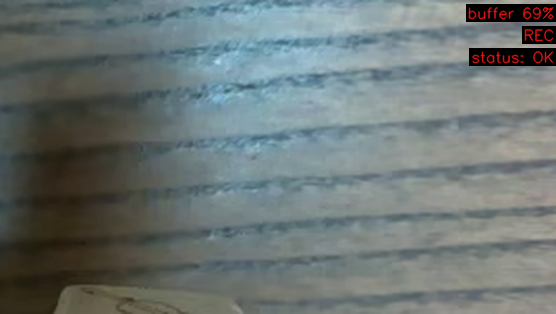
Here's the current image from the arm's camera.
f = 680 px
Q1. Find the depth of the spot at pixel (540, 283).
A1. 130 millimeters

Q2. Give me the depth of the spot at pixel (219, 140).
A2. 115 millimeters

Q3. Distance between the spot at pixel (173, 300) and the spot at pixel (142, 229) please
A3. 14 millimeters

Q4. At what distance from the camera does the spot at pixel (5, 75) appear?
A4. 105 millimeters

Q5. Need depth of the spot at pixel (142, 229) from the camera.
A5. 112 millimeters

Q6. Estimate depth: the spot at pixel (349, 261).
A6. 121 millimeters

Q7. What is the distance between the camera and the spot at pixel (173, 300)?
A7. 105 millimeters

